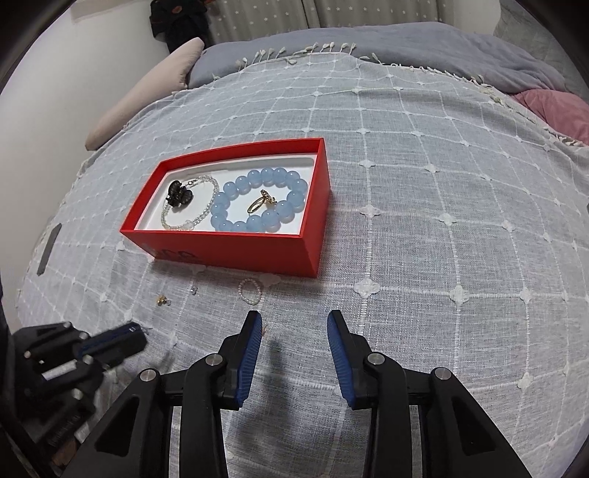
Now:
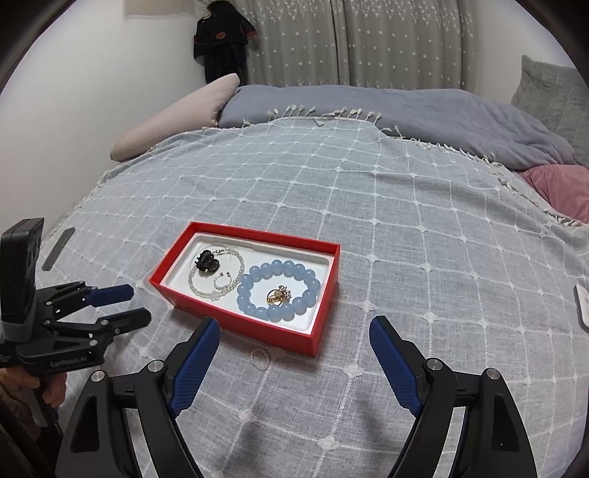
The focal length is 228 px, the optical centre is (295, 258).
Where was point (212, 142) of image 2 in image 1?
[183, 102]
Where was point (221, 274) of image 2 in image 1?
[195, 204]
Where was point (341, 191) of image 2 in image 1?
[322, 110]
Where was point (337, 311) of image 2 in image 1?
[335, 221]
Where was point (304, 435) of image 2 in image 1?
[317, 382]
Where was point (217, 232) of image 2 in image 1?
[188, 164]
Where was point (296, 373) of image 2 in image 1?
[295, 301]
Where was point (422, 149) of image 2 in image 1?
[404, 70]
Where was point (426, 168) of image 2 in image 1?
[412, 86]
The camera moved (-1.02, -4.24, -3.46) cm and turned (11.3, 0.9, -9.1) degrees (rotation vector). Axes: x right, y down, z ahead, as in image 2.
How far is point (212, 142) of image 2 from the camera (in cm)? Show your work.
Same point in image 1: (183, 102)
Lens distortion: too large to triangulate
Depth by eye ≈ 62.6 cm
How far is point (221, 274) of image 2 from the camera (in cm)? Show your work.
Same point in image 1: (195, 204)
Lens distortion: too large to triangulate
Depth by eye ≈ 22.5 cm
